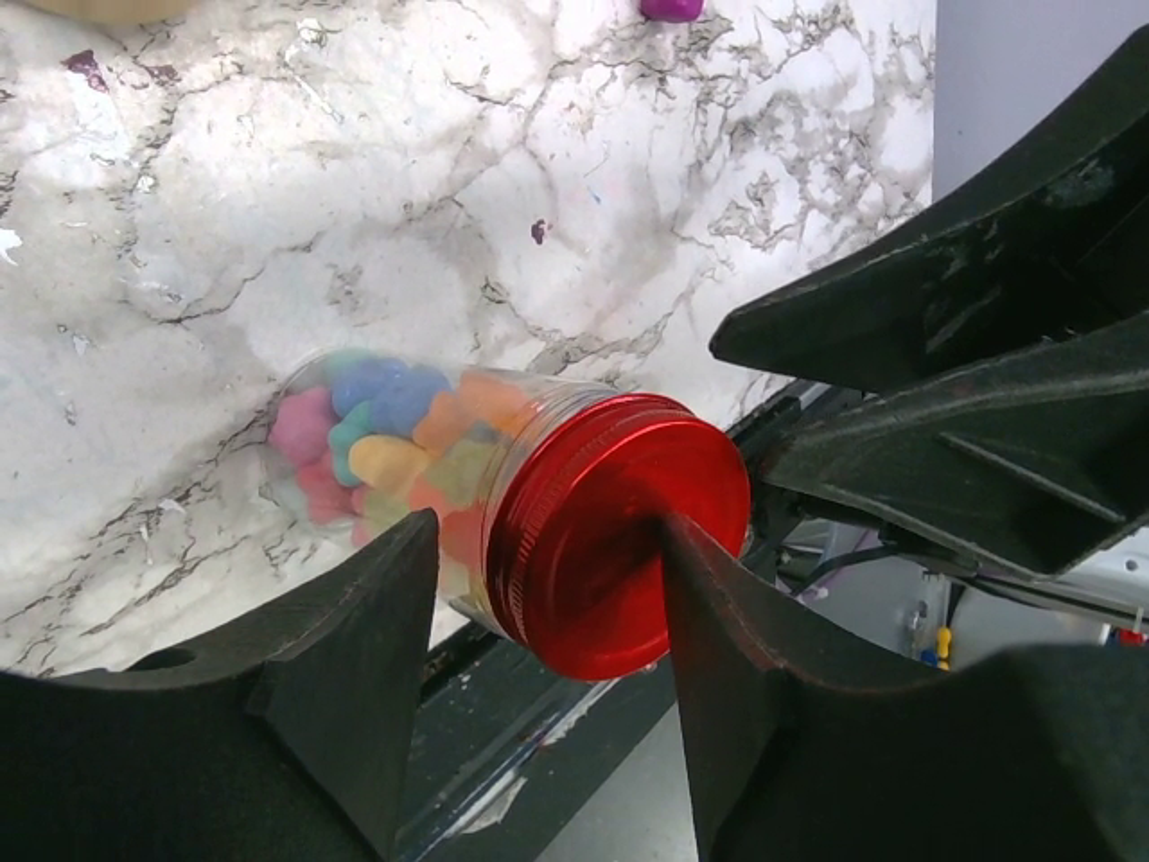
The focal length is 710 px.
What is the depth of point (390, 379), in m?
0.19
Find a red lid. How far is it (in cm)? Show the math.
Location: (577, 548)
Edges: (529, 648), (696, 418)
Apparent span = √((696 − 529)² + (648 − 418)²) = 284 px
True span ≈ 5.8 cm
Depth = focal length × true span ÷ apparent span = 710 × 5.8 ÷ 284 = 14.5 cm
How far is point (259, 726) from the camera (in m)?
0.07
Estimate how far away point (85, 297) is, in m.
0.17
